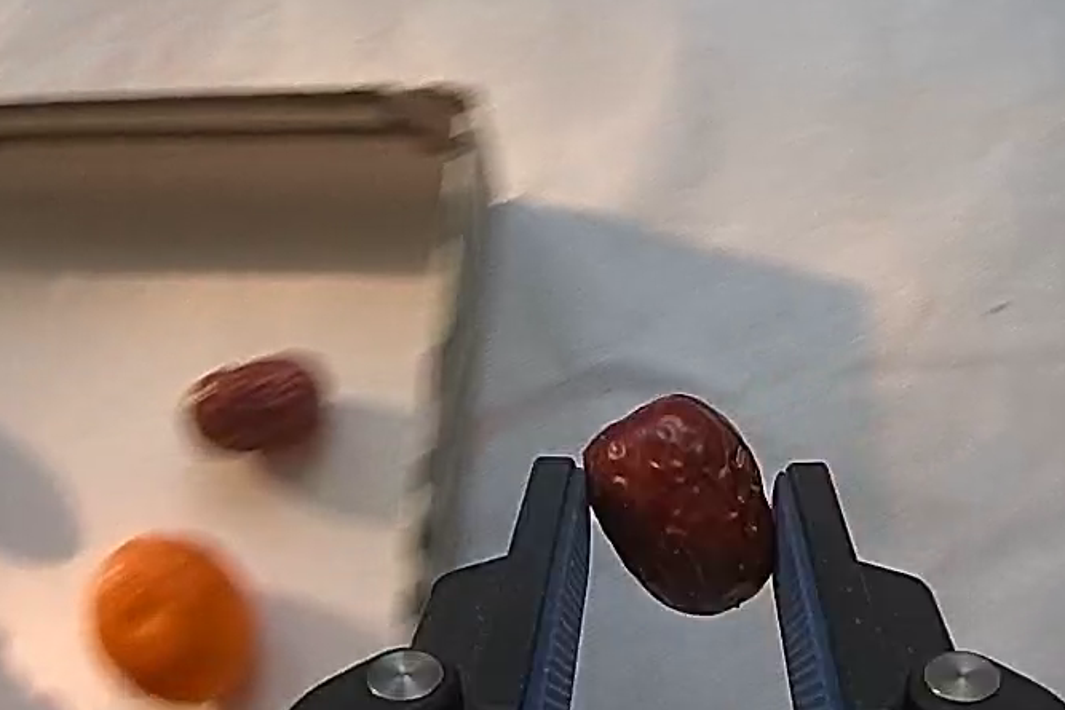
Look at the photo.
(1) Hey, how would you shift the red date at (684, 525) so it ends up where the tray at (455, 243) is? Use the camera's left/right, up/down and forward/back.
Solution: 1.5 inches left, 1.3 inches up, 2.0 inches forward
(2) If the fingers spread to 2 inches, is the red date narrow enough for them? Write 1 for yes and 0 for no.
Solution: 1
